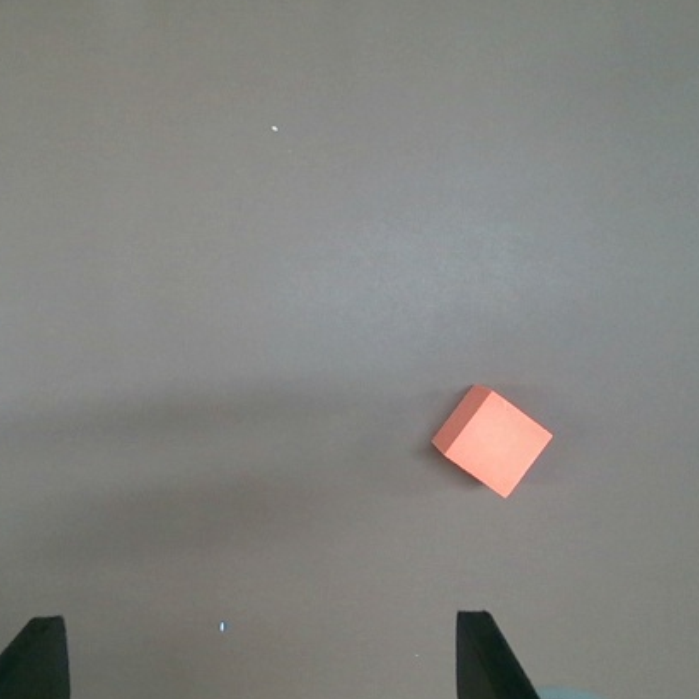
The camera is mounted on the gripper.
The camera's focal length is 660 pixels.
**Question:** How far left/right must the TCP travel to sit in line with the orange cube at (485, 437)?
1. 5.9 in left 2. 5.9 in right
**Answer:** 2.

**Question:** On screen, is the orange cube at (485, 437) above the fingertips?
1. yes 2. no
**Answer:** 1.

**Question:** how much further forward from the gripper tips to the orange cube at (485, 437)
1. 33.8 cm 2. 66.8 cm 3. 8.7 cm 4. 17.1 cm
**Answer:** 1.

